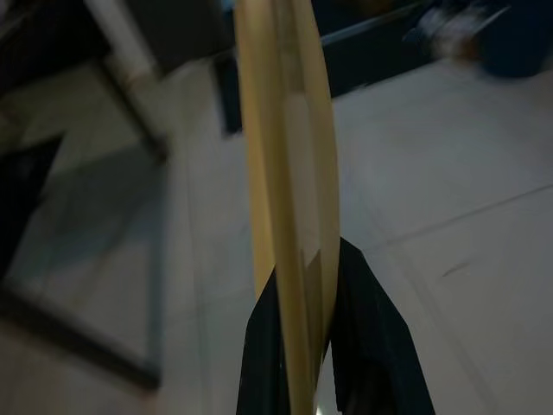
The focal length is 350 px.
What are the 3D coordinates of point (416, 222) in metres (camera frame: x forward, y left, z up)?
(0.908, -0.360, -0.052)

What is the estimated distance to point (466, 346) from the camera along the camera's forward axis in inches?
27.55

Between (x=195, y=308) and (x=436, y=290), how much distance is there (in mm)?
578

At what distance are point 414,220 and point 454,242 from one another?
0.111 metres

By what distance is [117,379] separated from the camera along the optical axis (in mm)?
784

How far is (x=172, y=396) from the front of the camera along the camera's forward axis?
780 mm

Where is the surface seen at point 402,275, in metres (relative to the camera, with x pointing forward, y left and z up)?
(0.829, -0.294, -0.172)

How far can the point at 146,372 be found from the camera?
0.804 m

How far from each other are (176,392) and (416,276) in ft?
1.991

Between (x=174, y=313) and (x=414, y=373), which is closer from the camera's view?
(x=414, y=373)

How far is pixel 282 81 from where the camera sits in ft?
0.212

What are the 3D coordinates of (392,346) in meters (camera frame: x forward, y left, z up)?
(0.066, -0.022, -0.027)

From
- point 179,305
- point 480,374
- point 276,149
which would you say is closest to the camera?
point 276,149

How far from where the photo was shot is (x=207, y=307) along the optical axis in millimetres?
882

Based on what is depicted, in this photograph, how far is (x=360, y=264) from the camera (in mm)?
81

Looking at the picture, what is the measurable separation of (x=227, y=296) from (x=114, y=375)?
299 millimetres

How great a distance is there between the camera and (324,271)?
71 millimetres

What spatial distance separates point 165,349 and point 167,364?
35mm

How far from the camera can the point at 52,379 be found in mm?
869

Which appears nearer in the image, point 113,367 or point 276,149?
point 276,149

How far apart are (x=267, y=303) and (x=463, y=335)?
792 millimetres

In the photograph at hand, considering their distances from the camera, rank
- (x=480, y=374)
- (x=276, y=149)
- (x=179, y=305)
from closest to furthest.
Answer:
(x=276, y=149), (x=480, y=374), (x=179, y=305)
